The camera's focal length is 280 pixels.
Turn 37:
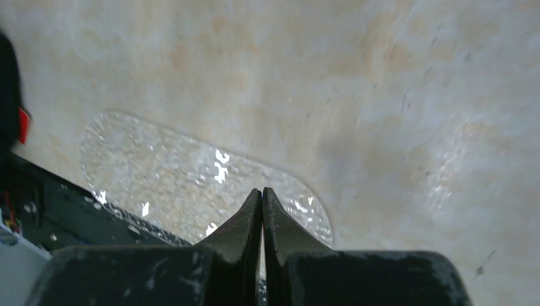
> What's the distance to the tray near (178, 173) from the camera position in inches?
about 10.6 inches
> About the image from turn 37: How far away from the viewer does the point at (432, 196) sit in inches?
about 7.4 inches
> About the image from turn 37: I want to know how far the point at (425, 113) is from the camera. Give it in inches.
about 7.1 inches
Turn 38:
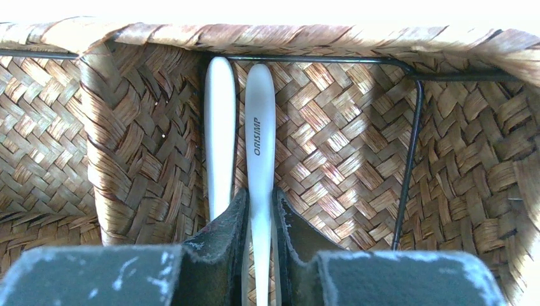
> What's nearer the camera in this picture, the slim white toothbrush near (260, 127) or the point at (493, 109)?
the point at (493, 109)
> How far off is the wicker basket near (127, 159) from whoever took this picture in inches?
about 3.3 inches
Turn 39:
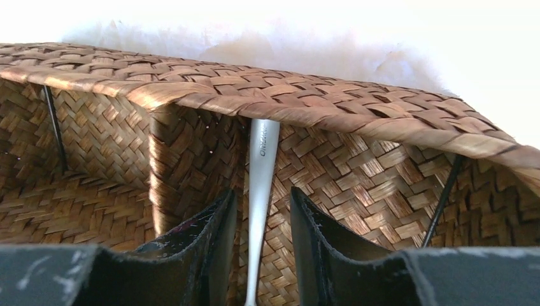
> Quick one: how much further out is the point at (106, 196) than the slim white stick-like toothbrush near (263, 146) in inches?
about 1.7 inches
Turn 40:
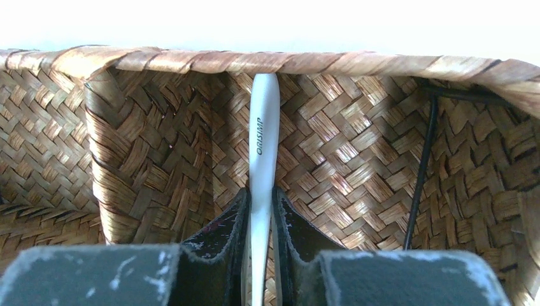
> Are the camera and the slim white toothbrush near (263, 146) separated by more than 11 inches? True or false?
false
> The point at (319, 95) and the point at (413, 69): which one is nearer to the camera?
the point at (413, 69)
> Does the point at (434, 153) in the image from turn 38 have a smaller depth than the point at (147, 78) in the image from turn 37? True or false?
true
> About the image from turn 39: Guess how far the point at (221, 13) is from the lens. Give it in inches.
about 5.6 inches
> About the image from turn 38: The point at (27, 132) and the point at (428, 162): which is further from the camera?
the point at (27, 132)
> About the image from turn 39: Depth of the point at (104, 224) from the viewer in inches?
about 6.8 inches
